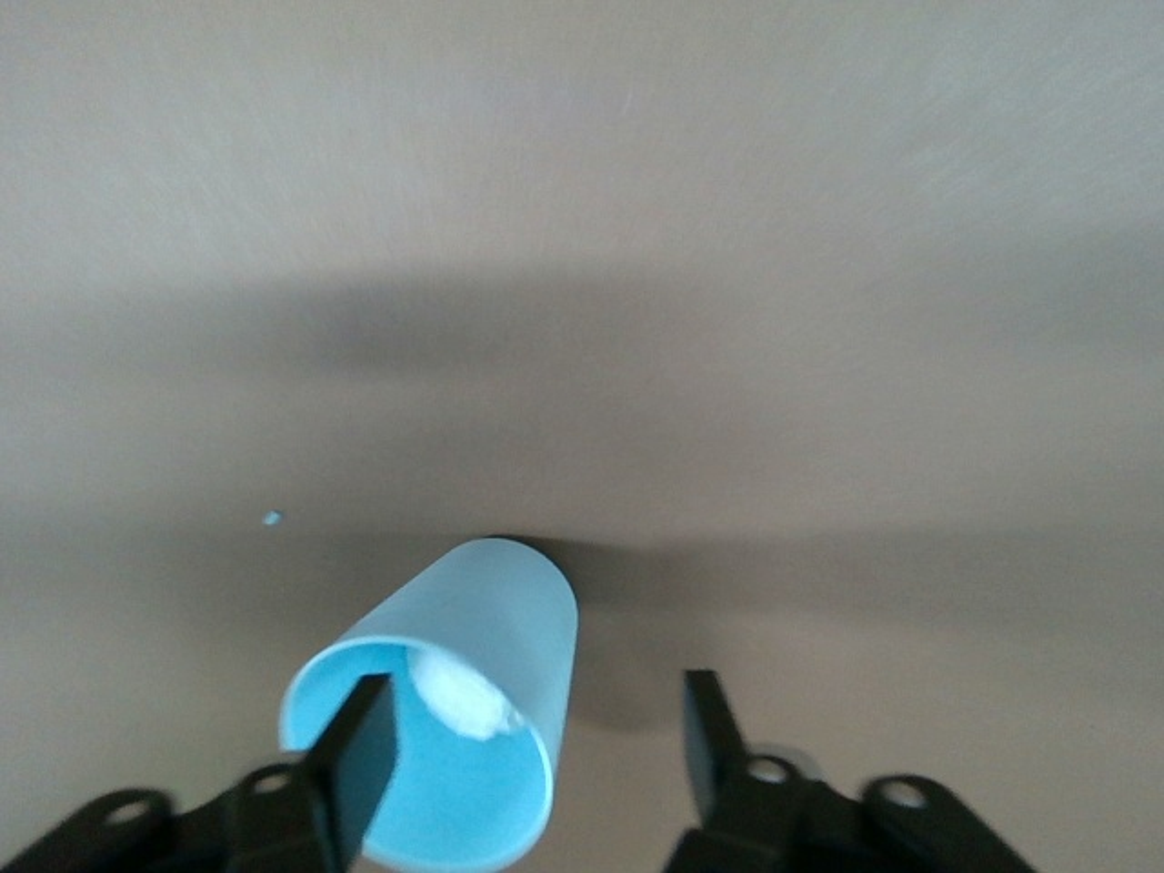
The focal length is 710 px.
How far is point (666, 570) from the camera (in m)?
0.24
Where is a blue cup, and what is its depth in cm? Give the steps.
Pixel: (475, 641)
Opposite edges: (380, 606), (547, 822)
Apparent size = √((547 - 380)² + (822 - 606)²) = 273 px
Actual size ≈ 6.9 cm
Distance = focal length × actual size / apparent size = 710 × 6.9 / 273 = 17.9 cm
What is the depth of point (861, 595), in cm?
23.2
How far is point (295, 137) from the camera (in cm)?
22.1
